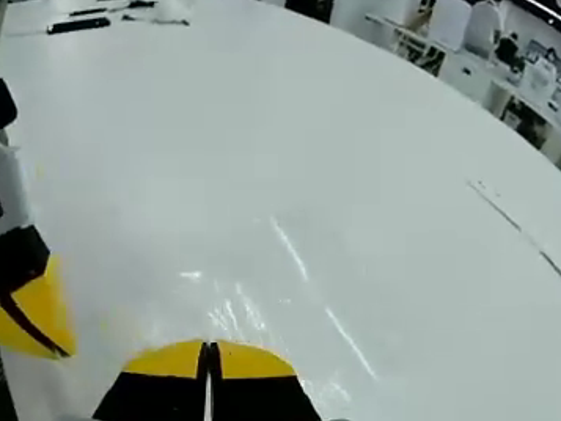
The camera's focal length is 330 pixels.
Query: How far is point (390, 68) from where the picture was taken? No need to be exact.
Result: approx. 35 inches
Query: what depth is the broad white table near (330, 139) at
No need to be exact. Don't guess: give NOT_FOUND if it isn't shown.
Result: approx. 17 inches
